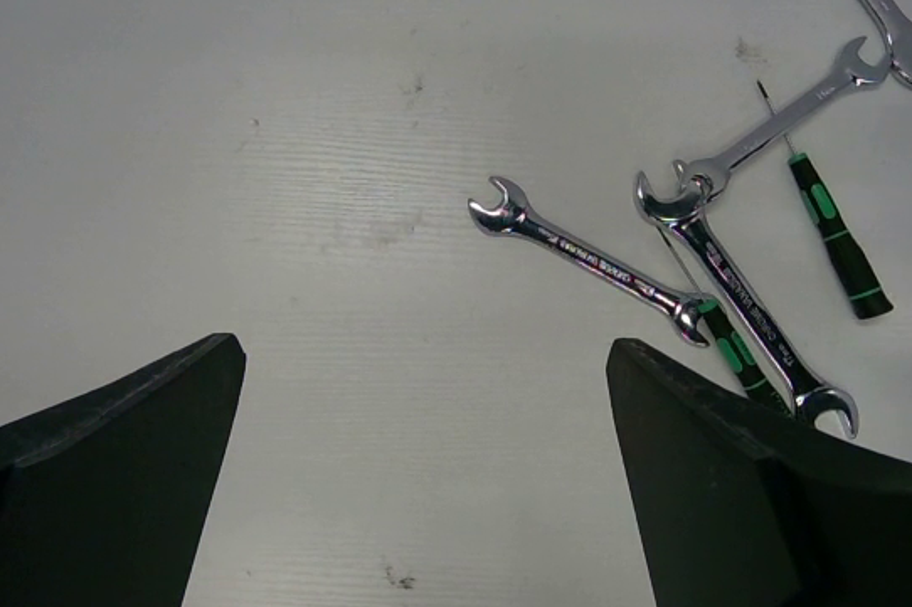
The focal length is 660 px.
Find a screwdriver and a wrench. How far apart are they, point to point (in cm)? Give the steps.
Screwdriver: pixel (867, 298), depth ≈ 35.2 cm
Wrench: pixel (909, 39), depth ≈ 37.6 cm
Gap across the image ≈ 15.5 cm
Depth gap = 37.6 − 35.2 = 2.4 cm
Total distance = √(gap across the image² + depth gap²) = √(15.5² + 2.4²) = 15.7 cm
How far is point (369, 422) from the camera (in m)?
0.358
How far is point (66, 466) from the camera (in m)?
0.083
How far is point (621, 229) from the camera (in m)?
0.368
